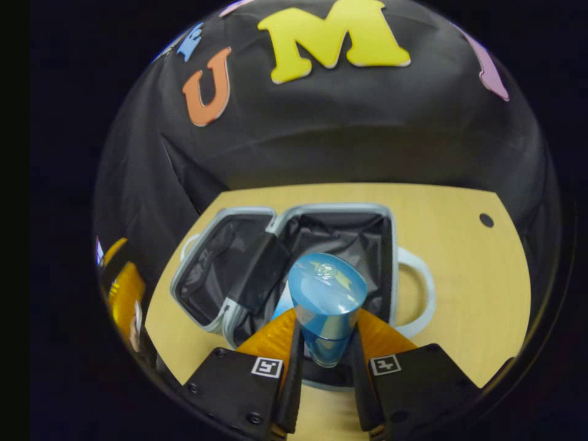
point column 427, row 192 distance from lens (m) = 0.476
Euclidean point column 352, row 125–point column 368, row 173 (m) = 0.181
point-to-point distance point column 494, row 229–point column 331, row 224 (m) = 0.417
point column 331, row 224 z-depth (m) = 0.417
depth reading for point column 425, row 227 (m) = 0.389
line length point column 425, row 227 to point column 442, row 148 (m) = 0.302
